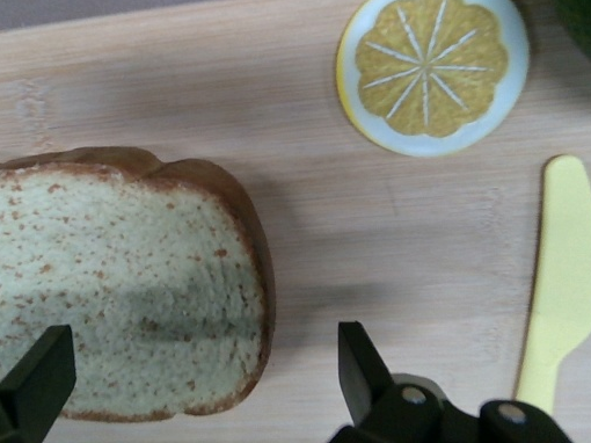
Prompt: Measured horizontally, which is nearer the right border of the photo: the lemon slice at (433, 53) or the dark crust?
Response: the lemon slice

Prompt: Turned upside down by a half turn, would the image show the lemon slice at (433, 53) in its left half?
Response: yes

